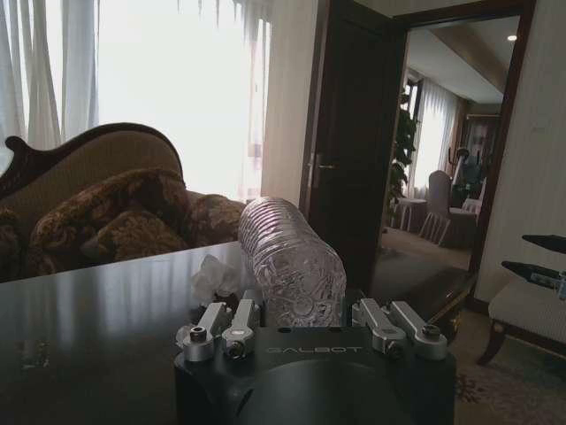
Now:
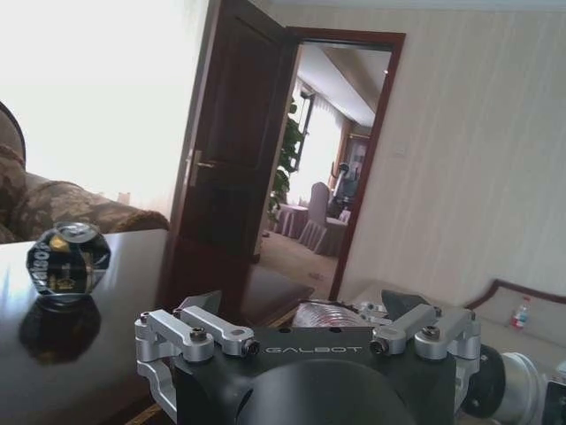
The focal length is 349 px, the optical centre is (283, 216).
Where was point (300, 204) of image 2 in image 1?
[416, 196]
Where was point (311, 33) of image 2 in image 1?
[421, 17]
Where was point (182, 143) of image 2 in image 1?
[303, 149]
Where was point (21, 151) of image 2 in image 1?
[181, 173]
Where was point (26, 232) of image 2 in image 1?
[192, 240]
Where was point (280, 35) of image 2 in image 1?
[387, 27]
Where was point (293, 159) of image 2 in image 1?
[406, 151]
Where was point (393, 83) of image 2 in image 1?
[524, 51]
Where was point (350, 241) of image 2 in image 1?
[485, 230]
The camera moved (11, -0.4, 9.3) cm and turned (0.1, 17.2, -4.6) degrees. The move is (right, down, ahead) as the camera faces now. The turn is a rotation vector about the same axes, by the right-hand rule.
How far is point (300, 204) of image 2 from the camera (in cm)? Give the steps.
In image 1: (416, 196)
Lens distortion: small
Without the rotation = (416, 196) rotated by (-0.1, -17.2, 4.6) degrees = (306, 204)
Shift in x = 306 - 300 = 6 px, too small to triangulate
Estimated depth ≈ 430.5 cm
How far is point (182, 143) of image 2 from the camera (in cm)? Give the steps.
In image 1: (303, 149)
Lens distortion: small
Without the rotation = (303, 149) rotated by (-0.1, -17.2, 4.6) degrees = (202, 145)
Shift in x = 202 - 182 = 20 px
Pixels from centre = 202 - 283 = -81 px
Depth = (focal length · move right - pixels from centre · move ahead) / shift = (349 · 11 - (-81) · 9.3) / 20 = (3839 - (-753.3)) / 20 = 4592.3 / 20 = 229.6 cm
